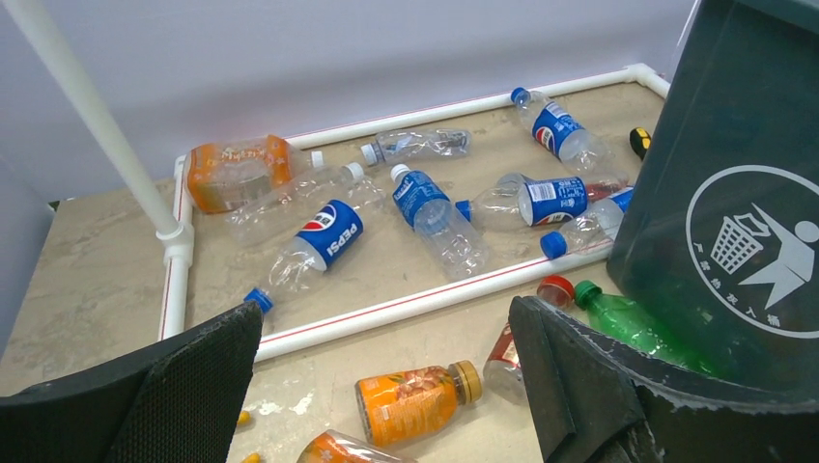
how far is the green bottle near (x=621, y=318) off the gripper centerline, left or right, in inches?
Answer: Right 8.8 in
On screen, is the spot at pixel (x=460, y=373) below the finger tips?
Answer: Yes
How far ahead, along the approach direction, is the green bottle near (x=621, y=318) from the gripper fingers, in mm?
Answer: Around 144 mm
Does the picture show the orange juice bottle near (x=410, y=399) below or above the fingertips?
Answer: Below
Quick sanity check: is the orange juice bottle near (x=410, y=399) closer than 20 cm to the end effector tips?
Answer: No
